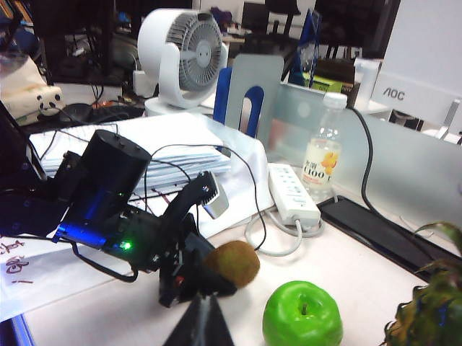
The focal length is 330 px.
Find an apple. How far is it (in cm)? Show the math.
Pixel: (300, 315)
Edges: (263, 313), (338, 313)
Size in the image = 338 − 263 = 75 px
Actual size ≈ 7.3 cm
Depth = focal length × actual size ÷ size in the image = 330 × 7.3 ÷ 75 = 32.1 cm
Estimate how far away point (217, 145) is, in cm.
62.1
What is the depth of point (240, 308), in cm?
39.4
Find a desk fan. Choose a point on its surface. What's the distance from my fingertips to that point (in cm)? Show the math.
Where the fingertips would meet: pixel (204, 299), depth ≈ 9.6 cm
Desk fan: pixel (182, 50), depth ≈ 79.2 cm
Ahead = object depth − fingertip depth = 79.2 − 9.6 = 69.6 cm
Right of the fingertips ≈ -11.9 cm
Down from the fingertips ≈ -33.1 cm
Straight-line distance = √(ahead² + right² + down²) = √(69.6² + (-11.9)² + (-33.1)²) = 78.0 cm
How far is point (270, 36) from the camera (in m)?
2.333
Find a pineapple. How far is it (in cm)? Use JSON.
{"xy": [429, 321], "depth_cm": 20.4}
